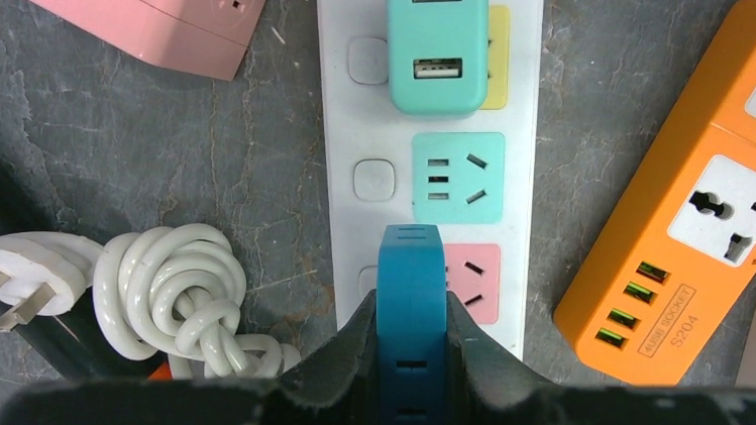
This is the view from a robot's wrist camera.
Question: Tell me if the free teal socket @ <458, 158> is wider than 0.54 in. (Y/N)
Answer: Y

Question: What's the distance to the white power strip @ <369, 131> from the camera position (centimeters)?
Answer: 15.9 cm

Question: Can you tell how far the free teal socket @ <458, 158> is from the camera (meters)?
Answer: 0.161 m

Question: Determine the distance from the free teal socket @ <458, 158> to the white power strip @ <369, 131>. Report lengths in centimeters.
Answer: 3.4 cm

